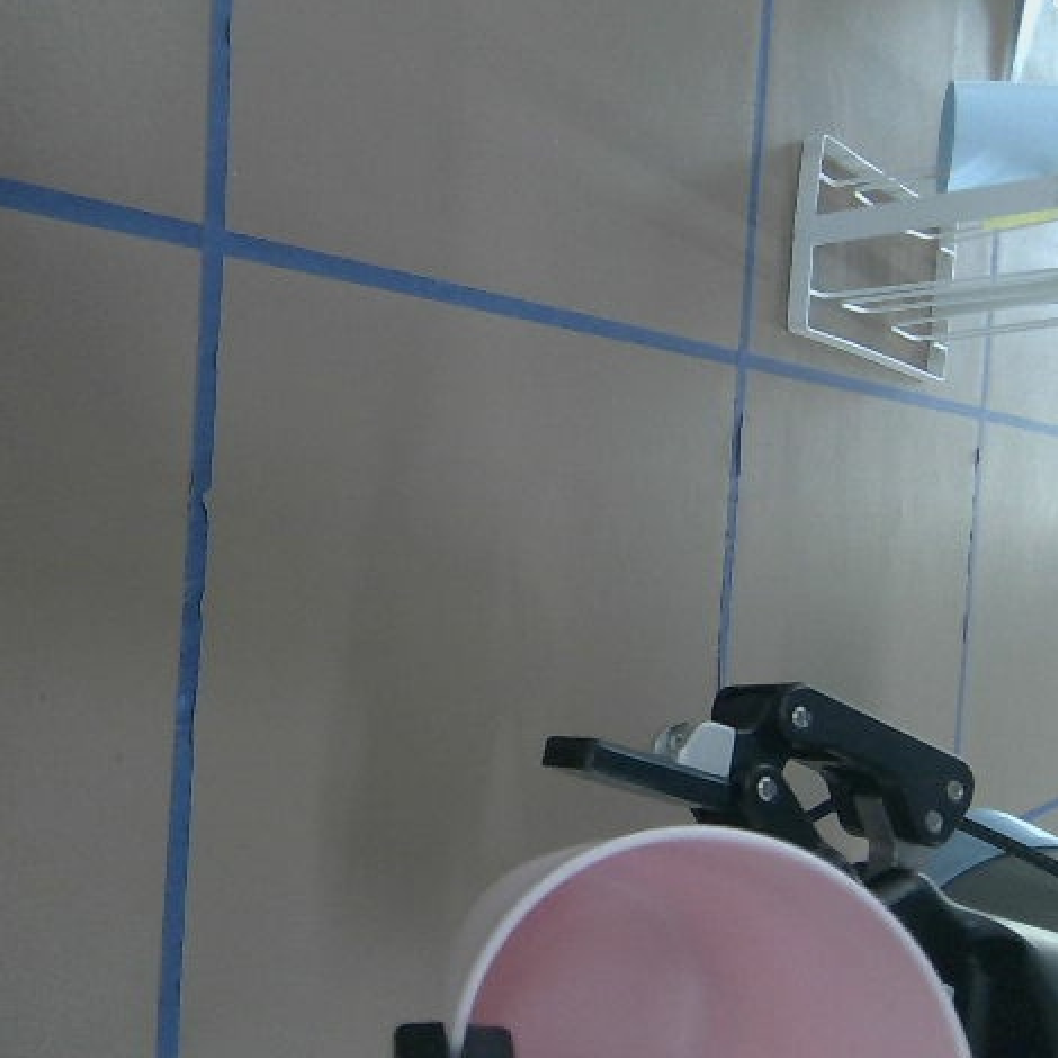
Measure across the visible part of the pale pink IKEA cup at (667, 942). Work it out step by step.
True span ≈ 9.7 cm
Opposite edges: (460, 942), (912, 942)
Span in pixels = 912 − 460 = 452 px
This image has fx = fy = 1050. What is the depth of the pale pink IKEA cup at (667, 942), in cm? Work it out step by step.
Depth = focal length × true span / span in pixels = 1050 × 9.7 / 452 = 22.5 cm
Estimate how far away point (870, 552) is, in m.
0.804
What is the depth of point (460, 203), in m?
0.500
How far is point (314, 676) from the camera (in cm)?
46.0
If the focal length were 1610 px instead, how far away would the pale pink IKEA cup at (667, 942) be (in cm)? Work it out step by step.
Depth = focal length × true span / span in pixels = 1610 × 9.7 / 452 = 34.6 cm
